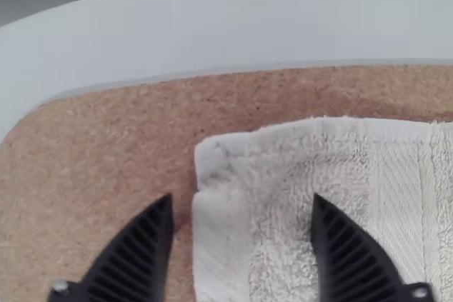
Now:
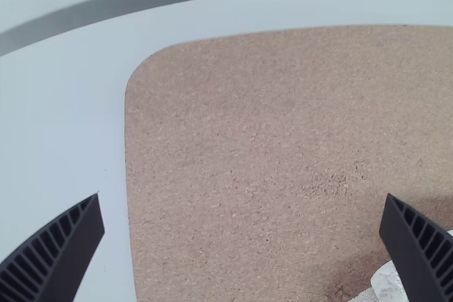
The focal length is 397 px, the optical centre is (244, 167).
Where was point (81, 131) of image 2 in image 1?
out of view
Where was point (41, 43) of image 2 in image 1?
out of view
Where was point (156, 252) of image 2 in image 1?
out of view
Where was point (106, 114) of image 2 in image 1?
out of view
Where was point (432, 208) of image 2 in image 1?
out of view
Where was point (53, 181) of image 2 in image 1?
out of view
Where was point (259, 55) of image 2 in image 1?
[223, 130]
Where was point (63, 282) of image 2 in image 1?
on the gripper
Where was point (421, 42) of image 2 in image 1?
out of view
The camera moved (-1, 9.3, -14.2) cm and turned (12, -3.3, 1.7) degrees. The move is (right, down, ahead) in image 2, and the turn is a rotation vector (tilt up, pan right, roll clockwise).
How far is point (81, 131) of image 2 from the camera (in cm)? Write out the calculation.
In image 1: out of view, so can't triangulate
Depth by eye ≈ 25.6 cm
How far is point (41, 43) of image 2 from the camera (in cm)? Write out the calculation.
In image 1: out of view, so can't triangulate
Depth by eye ≈ 28.3 cm
